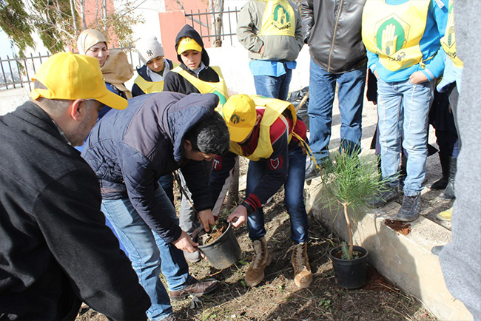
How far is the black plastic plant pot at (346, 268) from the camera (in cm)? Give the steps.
Endpoints: (353, 245), (353, 289)
Physical size ≈ 30.9 cm
Apparent size = 289 - 245 = 44 px
Focal length ≈ 380 px
Depth = focal length · physical size / apparent size = 380 · 30.9 / 44 = 266.9 cm
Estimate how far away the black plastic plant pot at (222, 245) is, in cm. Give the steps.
Endpoints: (198, 249), (232, 227)
Physical size ≈ 27.7 cm
Apparent size = √((232 - 198)² + (249 - 227)²) = 40 px
Depth = focal length · physical size / apparent size = 380 · 27.7 / 40 = 263.1 cm
